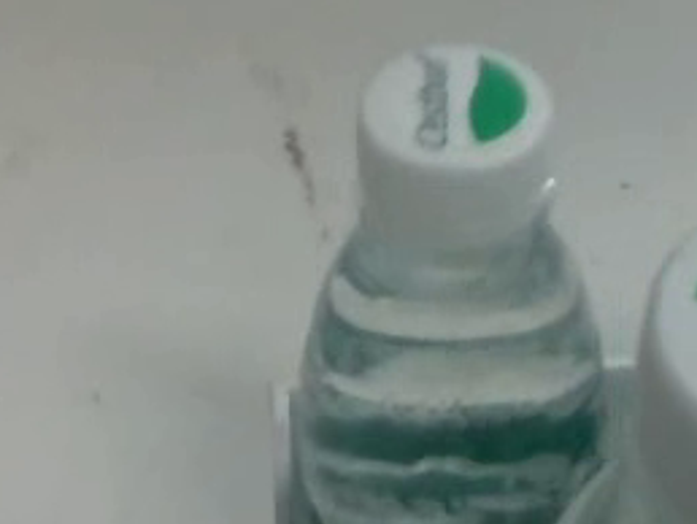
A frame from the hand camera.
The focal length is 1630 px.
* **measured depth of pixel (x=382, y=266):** 281 mm.
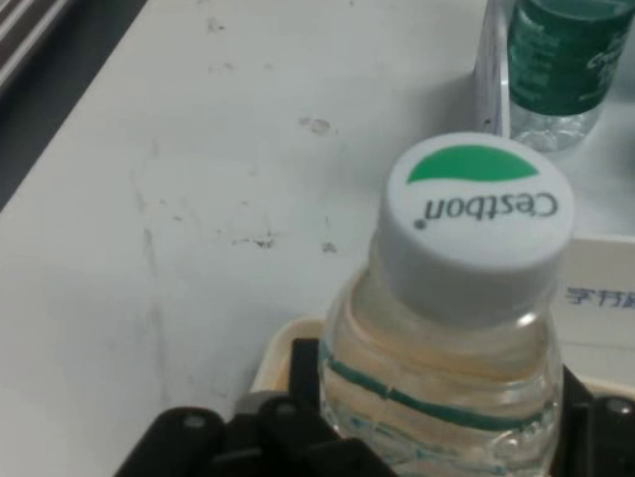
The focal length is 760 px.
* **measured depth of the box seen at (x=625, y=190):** 442 mm.
